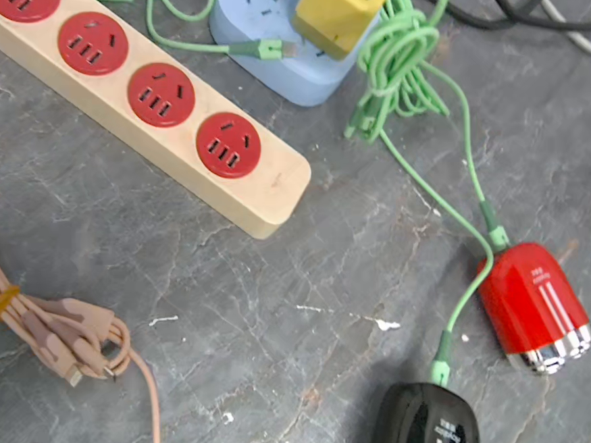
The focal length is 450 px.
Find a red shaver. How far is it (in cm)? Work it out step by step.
Pixel: (529, 299)
Edges: (495, 329), (571, 288)
Span in pixels = √((571 - 495)² + (329 - 288)²) = 86 px
Actual span ≈ 5.2 cm
Depth = focal length · actual span / span in pixels = 450 · 5.2 / 86 = 27.2 cm
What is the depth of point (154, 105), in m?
0.246
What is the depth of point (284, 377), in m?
0.251
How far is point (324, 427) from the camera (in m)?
0.249
